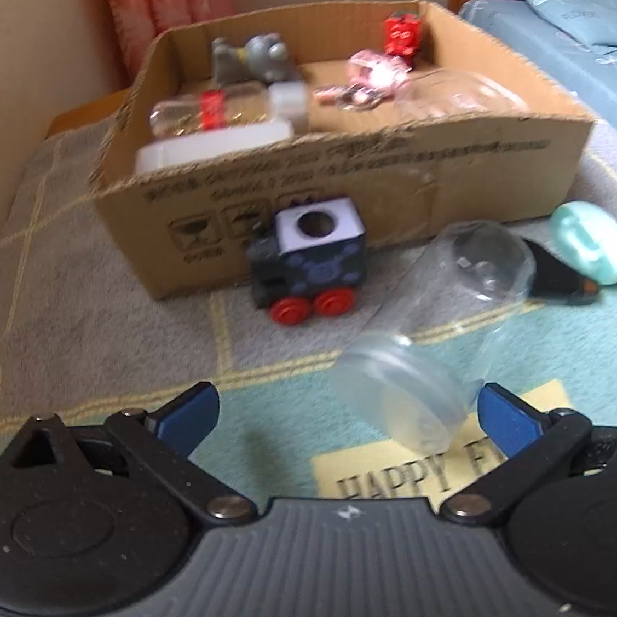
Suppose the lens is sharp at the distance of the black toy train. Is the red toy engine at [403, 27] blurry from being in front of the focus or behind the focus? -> Behind the focus
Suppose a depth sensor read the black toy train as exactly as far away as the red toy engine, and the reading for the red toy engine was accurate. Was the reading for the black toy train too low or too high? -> Too high
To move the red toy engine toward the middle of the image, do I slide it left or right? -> Left
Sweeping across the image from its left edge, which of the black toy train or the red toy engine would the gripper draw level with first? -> The black toy train
